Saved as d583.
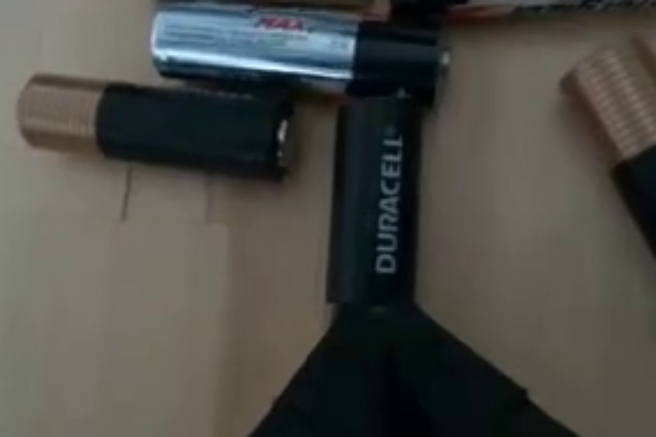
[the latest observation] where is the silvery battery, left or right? left
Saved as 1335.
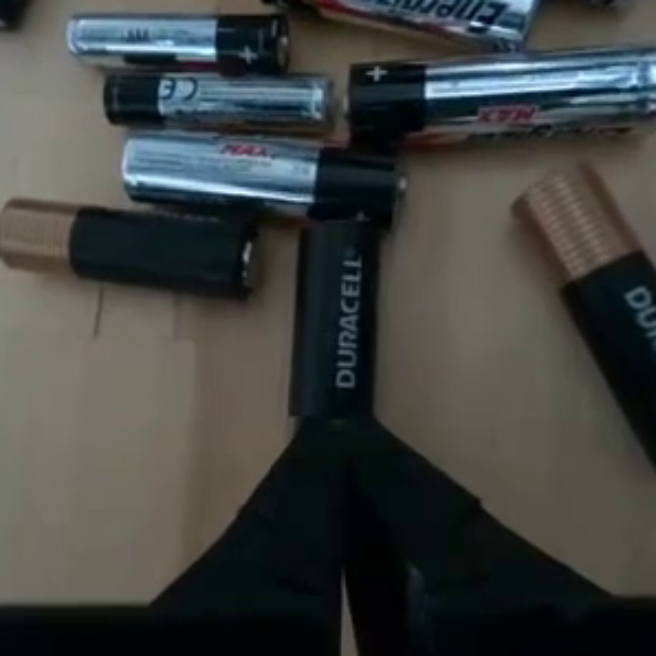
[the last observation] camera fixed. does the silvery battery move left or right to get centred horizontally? right
